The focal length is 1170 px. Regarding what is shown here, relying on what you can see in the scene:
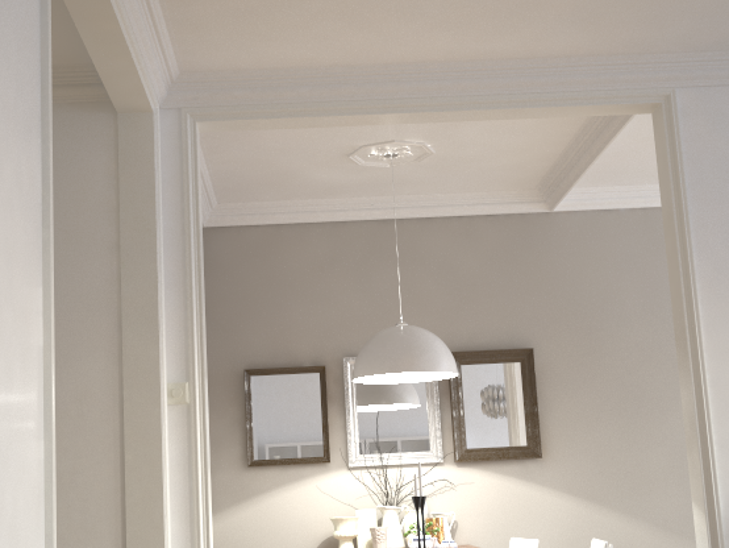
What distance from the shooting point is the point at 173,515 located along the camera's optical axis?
4.52 meters

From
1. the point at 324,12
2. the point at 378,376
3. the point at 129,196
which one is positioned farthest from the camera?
the point at 378,376

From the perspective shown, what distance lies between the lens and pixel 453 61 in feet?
15.8

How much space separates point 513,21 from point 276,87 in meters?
1.02

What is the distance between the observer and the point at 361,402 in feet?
22.2

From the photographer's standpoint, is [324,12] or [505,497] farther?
[505,497]

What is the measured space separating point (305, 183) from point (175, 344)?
209cm

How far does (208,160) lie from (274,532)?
7.11 feet

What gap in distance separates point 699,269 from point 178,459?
7.37 feet

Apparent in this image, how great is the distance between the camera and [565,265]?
22.9 ft

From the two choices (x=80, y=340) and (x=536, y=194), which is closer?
(x=80, y=340)

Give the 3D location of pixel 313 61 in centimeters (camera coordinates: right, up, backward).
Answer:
(-21, 86, -473)

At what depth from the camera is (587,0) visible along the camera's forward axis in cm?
431

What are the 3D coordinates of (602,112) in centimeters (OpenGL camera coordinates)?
(102, 69, -504)

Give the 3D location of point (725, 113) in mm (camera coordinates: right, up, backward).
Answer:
(1514, 670, -4954)

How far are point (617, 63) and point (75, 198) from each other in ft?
7.51

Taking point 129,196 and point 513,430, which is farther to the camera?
point 513,430

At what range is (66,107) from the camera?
468 cm

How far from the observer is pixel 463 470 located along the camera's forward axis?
22.1ft

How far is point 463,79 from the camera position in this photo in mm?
4878

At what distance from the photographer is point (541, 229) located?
7025 millimetres

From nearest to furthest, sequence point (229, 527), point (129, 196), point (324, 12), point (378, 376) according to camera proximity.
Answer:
point (324, 12)
point (129, 196)
point (378, 376)
point (229, 527)

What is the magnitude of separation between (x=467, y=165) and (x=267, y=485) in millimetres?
2136
